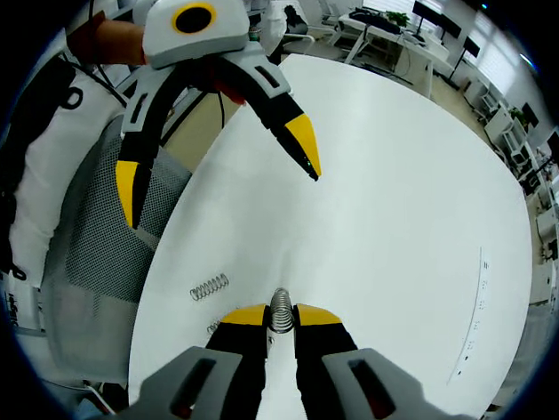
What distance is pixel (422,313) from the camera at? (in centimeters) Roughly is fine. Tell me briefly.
Judging by eye, pixel (422,313) is 18 cm from the camera.
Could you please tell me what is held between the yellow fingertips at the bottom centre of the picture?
It is a coiled metal spring.
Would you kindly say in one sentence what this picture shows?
It shows two grippers with black and yellow fingers working with small metal springs at a white table in an office-like room.
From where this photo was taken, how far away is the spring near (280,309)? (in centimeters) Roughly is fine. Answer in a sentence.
The spring near (280,309) appears at a camera distance of 10 cm.
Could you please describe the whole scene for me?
A gripper with black and yellow fingers holds a metal spring over a white table, with at least one more spring lying nearby. A second gripper with yellow-tipped fingers reaches in from the upper left. Desks with monitors can be seen in the background of what looks like an office or lab.
